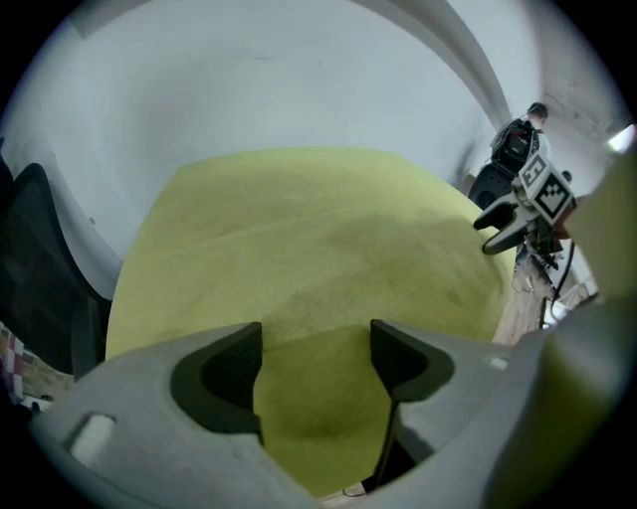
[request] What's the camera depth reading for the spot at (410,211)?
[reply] 233mm
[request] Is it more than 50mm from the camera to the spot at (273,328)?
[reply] Yes
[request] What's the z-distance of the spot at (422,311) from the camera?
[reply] 123mm
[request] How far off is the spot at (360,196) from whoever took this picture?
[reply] 241mm
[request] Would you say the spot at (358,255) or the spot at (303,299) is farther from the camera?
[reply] The spot at (358,255)
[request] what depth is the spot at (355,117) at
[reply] 460mm
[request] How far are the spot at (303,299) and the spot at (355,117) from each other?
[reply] 679mm
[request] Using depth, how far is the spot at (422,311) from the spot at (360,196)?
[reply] 196mm
